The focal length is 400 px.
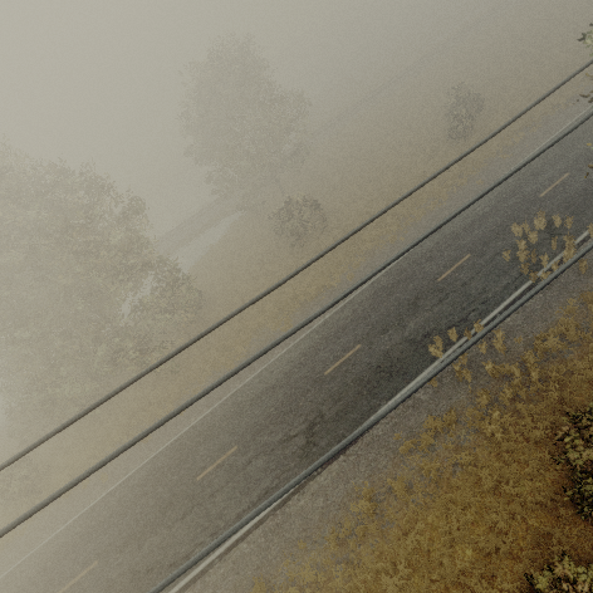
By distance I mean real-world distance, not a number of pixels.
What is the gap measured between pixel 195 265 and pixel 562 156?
2949 centimetres

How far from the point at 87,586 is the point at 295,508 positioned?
9678 mm

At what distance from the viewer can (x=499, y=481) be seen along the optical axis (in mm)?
12574

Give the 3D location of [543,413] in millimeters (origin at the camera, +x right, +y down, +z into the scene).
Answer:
(8440, 3983, 13313)

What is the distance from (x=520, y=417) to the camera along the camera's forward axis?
1355 centimetres

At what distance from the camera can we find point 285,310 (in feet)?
83.3

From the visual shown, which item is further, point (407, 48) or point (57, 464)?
point (407, 48)

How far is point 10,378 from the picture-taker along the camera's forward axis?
91.6 ft

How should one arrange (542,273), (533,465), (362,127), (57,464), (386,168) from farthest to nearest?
1. (362,127)
2. (386,168)
3. (57,464)
4. (542,273)
5. (533,465)

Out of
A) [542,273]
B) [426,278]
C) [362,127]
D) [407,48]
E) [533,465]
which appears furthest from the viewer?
[407,48]

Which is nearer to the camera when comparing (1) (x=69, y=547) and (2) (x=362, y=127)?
(1) (x=69, y=547)

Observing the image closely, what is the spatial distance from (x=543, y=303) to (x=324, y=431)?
34.7ft

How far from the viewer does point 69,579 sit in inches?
707

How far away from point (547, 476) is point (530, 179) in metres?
17.1

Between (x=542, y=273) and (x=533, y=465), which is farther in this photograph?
(x=542, y=273)

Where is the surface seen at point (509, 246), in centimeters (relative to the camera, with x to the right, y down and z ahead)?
(1051, -246, 1918)

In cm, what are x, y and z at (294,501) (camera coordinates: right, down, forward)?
(-2, 782, 1548)

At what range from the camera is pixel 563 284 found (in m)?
16.4

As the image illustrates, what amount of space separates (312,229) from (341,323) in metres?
11.9

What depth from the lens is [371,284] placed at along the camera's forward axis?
22.7 meters
